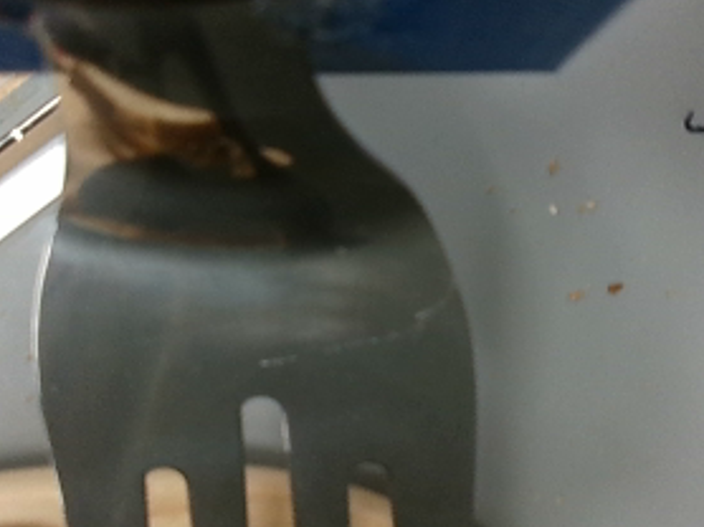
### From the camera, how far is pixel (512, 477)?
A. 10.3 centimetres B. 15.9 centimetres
B.

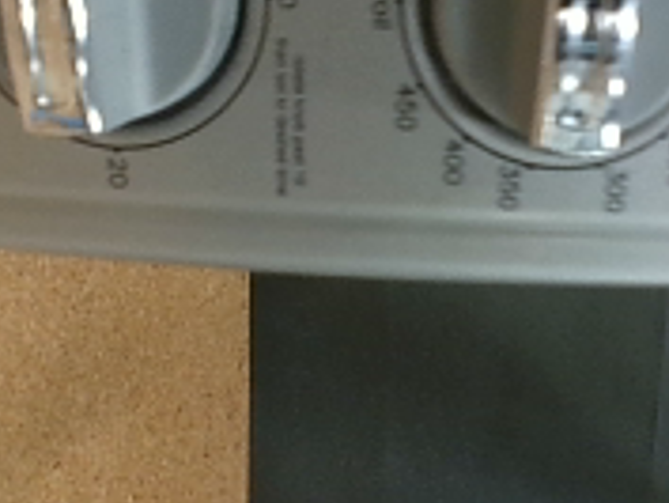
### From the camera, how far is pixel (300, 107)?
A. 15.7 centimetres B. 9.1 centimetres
A.

